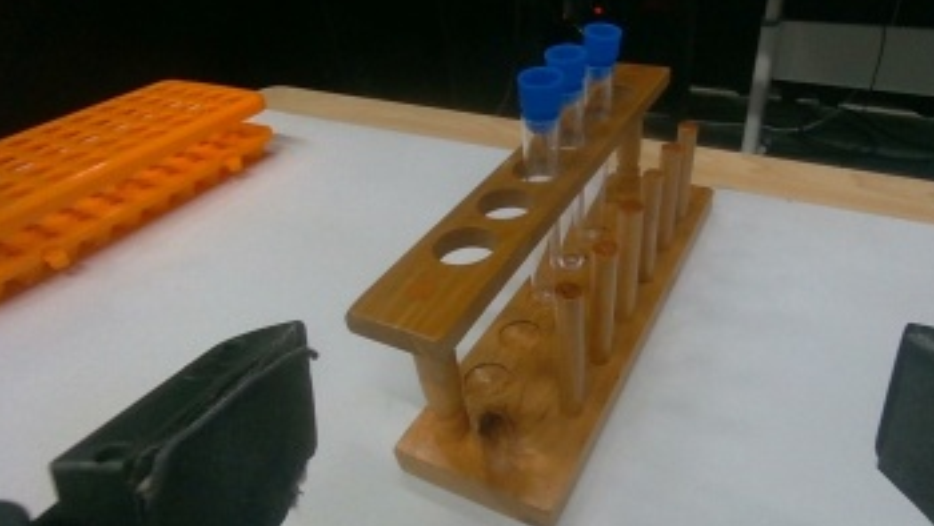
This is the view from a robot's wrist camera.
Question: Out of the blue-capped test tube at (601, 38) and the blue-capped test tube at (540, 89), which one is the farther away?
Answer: the blue-capped test tube at (601, 38)

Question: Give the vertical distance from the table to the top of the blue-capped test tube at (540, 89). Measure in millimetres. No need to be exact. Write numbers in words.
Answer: one hundred twenty-four millimetres

